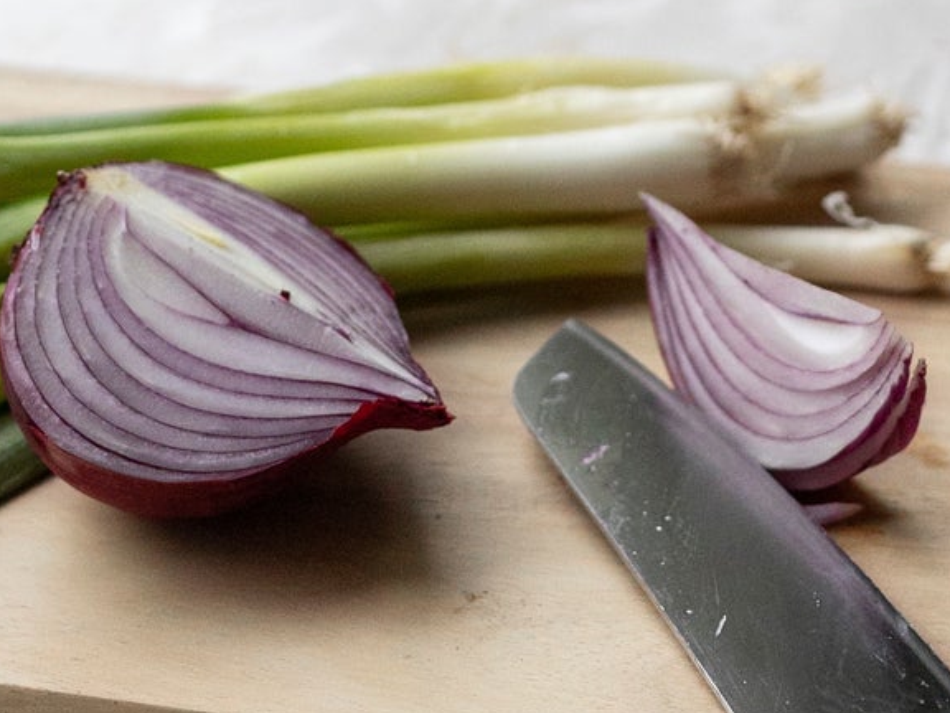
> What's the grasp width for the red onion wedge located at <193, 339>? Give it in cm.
5.9 cm
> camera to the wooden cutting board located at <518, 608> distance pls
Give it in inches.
36.4 in
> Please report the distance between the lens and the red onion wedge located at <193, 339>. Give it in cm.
93.0 cm
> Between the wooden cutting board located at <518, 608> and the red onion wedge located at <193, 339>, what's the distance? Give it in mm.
73 mm
